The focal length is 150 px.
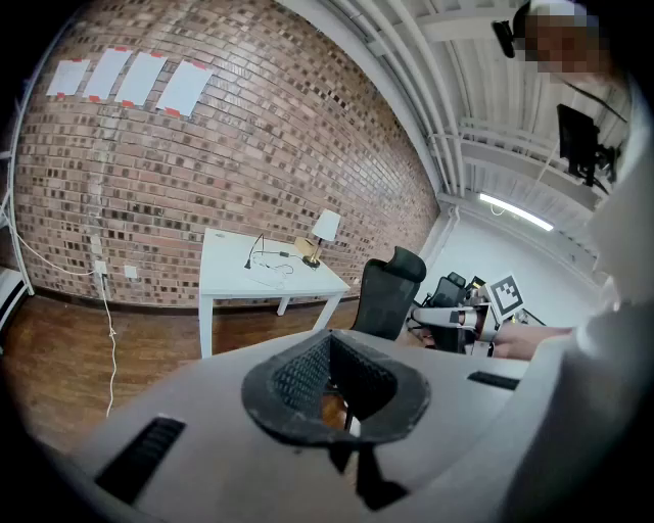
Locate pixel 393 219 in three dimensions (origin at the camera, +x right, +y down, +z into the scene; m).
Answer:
(0.938, -0.527, 2.062)

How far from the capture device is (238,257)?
703 millimetres

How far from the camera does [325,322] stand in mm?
1062

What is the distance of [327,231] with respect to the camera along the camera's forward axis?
94.9 cm

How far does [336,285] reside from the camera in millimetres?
926

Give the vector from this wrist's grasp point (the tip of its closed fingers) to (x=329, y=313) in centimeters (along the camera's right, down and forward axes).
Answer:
(0.3, 34.6, 92.9)

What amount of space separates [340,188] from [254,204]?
0.742m

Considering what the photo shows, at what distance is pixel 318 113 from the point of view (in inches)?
33.73

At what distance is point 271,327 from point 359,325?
87.1cm

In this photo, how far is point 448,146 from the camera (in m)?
1.377

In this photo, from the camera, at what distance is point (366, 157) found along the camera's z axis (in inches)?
50.68

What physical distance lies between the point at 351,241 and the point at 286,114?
4.354 feet

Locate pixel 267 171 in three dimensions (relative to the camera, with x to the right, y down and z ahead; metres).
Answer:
(-0.394, -0.553, 0.889)

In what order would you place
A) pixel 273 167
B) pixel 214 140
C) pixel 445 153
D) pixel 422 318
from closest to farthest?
1. pixel 422 318
2. pixel 214 140
3. pixel 273 167
4. pixel 445 153

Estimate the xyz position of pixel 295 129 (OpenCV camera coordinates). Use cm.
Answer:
(-21.3, -84.4, 84.2)

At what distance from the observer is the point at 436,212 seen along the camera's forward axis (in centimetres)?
314.2

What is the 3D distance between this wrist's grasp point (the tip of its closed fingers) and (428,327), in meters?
0.240

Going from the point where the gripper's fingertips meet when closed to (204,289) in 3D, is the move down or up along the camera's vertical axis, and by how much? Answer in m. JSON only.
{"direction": "down", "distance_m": 0.060}

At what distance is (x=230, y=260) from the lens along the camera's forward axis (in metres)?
0.647

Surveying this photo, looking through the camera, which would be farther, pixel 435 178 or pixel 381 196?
pixel 435 178

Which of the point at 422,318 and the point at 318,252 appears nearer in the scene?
the point at 422,318

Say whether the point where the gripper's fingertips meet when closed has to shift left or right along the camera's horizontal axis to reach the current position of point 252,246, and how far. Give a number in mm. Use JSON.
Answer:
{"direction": "left", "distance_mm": 468}

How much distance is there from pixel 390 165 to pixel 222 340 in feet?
7.595

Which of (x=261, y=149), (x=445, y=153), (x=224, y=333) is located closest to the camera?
(x=261, y=149)

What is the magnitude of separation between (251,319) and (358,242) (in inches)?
55.35

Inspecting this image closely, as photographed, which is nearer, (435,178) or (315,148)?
(315,148)

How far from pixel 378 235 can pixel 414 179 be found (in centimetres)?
101.7
